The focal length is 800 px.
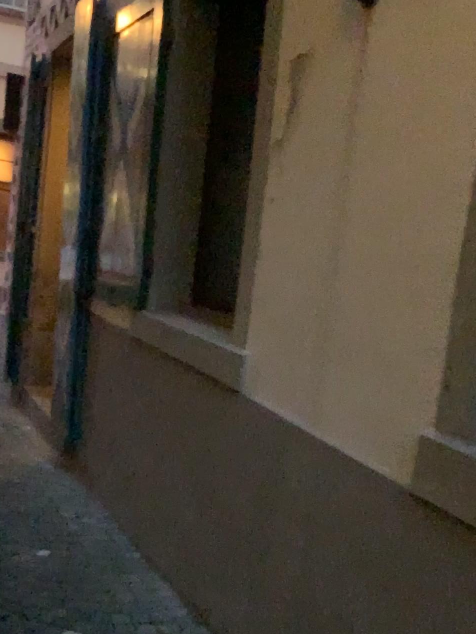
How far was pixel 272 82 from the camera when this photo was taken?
2.78 metres

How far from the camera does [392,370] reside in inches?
81.4

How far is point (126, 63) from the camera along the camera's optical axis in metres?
4.45

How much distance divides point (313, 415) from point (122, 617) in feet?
3.85

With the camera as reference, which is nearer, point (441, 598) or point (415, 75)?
point (441, 598)

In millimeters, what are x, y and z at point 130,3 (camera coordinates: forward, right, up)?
(4473, -577, 1685)

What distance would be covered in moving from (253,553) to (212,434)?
1.82 ft

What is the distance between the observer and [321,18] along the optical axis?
101 inches

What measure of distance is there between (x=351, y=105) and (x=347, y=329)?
2.14 ft

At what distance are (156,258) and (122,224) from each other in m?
0.47

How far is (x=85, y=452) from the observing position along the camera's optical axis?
4.71 metres

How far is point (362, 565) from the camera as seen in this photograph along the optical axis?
6.78ft

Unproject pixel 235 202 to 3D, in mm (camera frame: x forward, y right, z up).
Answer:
(3804, -11, 537)

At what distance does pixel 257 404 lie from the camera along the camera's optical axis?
273 cm

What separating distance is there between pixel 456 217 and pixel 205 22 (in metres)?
2.28

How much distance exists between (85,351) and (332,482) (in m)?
2.79

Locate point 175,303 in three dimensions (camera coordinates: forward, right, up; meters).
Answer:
(3.81, -0.30, 0.06)

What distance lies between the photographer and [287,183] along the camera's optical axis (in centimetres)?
268

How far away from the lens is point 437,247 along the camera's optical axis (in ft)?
6.38
